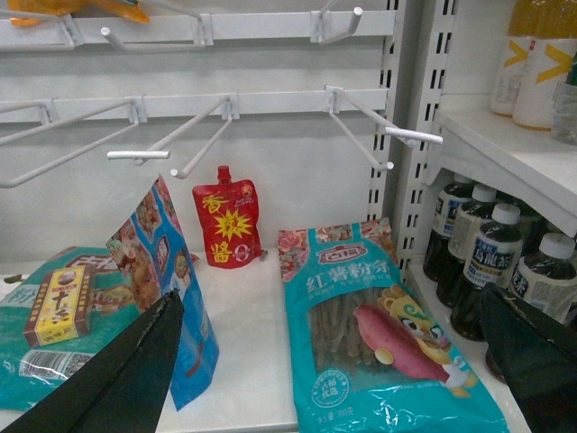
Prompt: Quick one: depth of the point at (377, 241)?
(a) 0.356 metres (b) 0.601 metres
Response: b

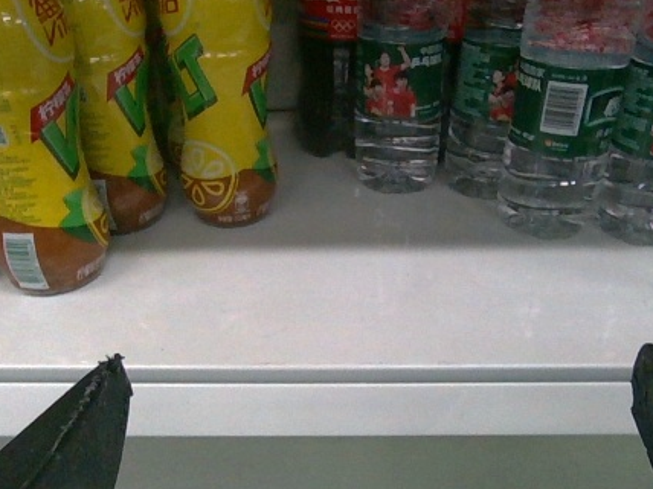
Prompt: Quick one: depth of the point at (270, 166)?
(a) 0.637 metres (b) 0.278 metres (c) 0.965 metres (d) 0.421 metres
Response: d

